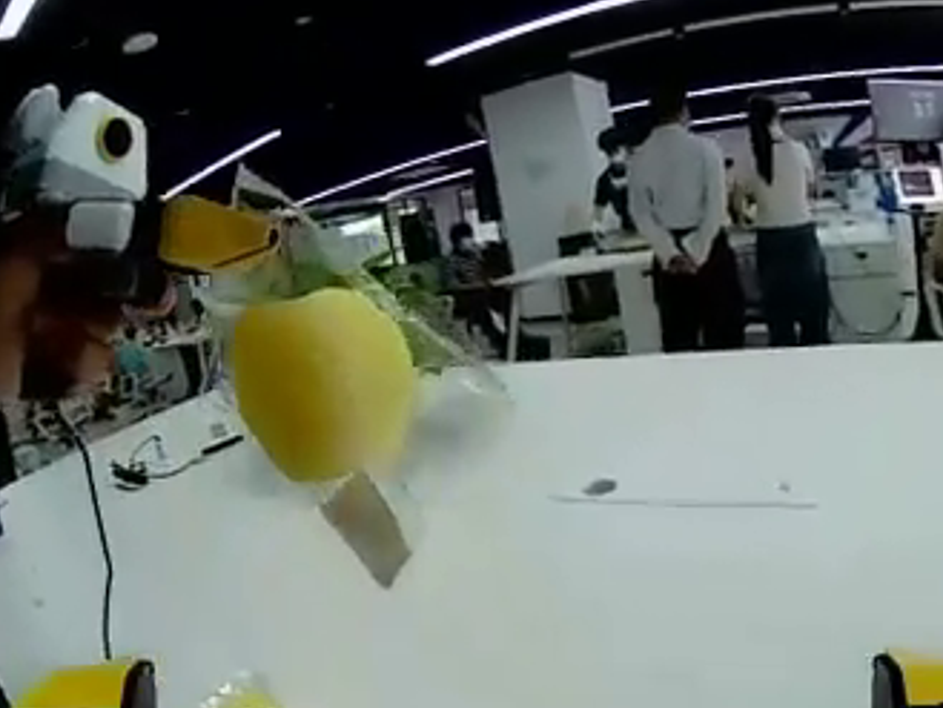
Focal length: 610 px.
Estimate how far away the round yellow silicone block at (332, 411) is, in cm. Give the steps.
Real size ≈ 6.9 cm
Edges: (306, 297), (347, 476)
Size in pixels = √((347 - 306)² + (476 - 297)²) = 184 px
Depth = focal length · real size / size in pixels = 610 · 6.9 / 184 = 22.9 cm
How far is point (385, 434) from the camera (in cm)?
22.4
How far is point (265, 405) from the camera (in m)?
0.22
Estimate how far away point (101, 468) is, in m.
1.25
